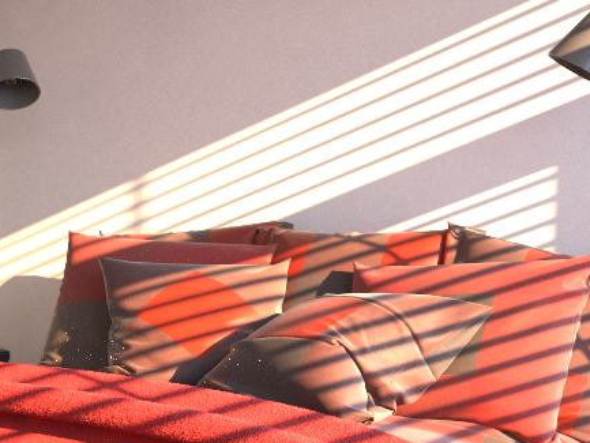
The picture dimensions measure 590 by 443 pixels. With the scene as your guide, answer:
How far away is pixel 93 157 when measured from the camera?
475cm

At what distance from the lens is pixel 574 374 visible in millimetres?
3403

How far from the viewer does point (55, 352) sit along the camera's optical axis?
384 centimetres

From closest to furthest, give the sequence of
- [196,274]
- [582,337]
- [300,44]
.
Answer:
1. [582,337]
2. [196,274]
3. [300,44]

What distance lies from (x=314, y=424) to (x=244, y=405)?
164mm

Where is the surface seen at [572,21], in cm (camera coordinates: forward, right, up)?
(396, 86, 63)

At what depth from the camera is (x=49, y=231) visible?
4829mm

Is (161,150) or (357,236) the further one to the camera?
(161,150)

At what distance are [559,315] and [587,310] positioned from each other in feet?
0.78

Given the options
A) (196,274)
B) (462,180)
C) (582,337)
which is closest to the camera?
(582,337)

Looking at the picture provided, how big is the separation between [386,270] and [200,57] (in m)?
1.30

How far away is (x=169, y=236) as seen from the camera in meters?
4.29

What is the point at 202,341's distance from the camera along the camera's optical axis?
11.6 ft

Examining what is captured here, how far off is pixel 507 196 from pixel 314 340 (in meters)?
1.16

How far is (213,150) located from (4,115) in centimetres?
102

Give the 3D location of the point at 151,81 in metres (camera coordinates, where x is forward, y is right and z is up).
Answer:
(4.64, -0.55, 0.54)

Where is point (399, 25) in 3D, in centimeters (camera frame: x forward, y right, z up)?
(421, 35, 67)

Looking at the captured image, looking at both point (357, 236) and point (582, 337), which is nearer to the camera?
point (582, 337)

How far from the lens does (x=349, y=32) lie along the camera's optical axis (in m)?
4.29

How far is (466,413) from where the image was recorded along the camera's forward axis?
3188 mm

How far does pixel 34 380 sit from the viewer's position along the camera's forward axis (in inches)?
109

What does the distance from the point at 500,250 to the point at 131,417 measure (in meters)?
1.77

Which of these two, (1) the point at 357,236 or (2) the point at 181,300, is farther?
(1) the point at 357,236
